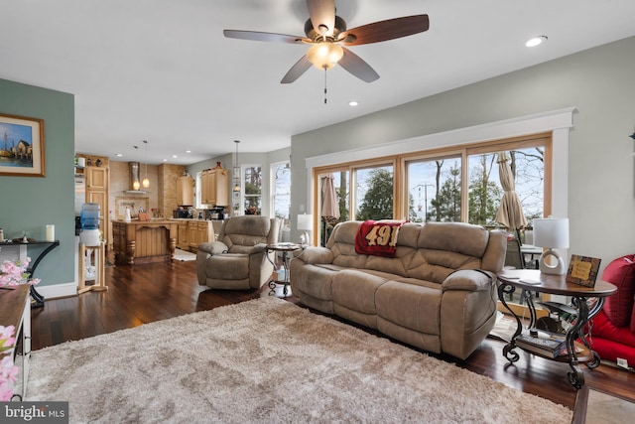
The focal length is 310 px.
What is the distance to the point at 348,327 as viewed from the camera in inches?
118

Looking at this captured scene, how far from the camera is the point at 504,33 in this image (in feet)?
8.78

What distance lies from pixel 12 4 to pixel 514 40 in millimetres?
4118

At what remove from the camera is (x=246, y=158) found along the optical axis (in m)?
8.23

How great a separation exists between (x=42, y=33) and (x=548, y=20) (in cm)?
430

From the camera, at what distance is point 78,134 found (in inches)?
246

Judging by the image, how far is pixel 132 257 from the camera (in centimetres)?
629

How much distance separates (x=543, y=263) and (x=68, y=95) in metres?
5.72

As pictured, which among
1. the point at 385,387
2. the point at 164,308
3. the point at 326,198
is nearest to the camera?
the point at 385,387

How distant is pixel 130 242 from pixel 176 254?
1665mm

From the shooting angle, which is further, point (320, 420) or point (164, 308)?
point (164, 308)

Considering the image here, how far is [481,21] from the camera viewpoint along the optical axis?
2506mm

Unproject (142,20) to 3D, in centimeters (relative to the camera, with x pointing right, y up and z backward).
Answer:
(-143, 156, -249)

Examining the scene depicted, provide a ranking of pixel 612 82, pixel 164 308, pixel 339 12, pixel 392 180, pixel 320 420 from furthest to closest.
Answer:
pixel 392 180 > pixel 164 308 > pixel 612 82 > pixel 339 12 > pixel 320 420

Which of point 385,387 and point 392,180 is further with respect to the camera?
point 392,180

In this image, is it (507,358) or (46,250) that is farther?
(46,250)

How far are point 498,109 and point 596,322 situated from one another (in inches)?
92.1

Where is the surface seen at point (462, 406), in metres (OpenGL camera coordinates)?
(0.87, -1.16, -1.82)

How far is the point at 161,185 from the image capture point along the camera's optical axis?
1009 cm

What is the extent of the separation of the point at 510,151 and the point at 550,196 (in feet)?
2.19

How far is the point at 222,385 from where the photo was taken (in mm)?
2006

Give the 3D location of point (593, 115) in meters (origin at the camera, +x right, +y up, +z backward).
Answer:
(2.66, 0.93, -2.94)

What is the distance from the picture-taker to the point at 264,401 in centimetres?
185
